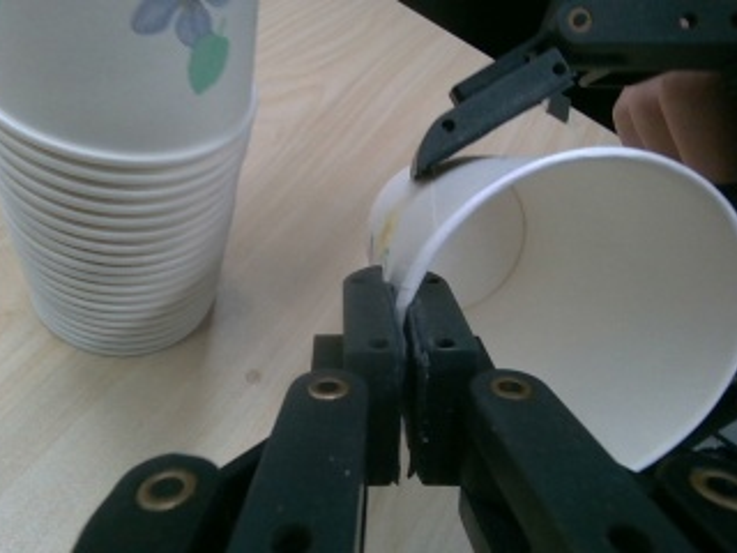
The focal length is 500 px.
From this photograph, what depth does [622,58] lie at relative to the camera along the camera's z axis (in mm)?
118

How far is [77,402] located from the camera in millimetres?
173

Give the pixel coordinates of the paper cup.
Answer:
[590,286]

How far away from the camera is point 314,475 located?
54 millimetres

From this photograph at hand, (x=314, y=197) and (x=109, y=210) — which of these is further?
(x=314, y=197)

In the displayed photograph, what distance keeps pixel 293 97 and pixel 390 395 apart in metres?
0.287

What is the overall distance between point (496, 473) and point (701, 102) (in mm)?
148

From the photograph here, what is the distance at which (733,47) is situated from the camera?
11.6cm

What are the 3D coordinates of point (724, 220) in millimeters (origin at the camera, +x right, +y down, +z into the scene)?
(65, -10, 94)

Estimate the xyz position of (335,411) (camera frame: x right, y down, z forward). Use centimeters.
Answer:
(-0.4, 1.7, 6.4)

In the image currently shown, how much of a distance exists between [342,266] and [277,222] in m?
0.040

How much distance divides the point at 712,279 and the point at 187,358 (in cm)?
17.3

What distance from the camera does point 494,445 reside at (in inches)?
2.42

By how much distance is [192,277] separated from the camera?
0.559 ft

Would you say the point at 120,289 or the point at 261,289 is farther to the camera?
the point at 261,289

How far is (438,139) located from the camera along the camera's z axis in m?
0.124

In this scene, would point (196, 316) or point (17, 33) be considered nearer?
point (17, 33)

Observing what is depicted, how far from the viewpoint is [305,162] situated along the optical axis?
292 millimetres
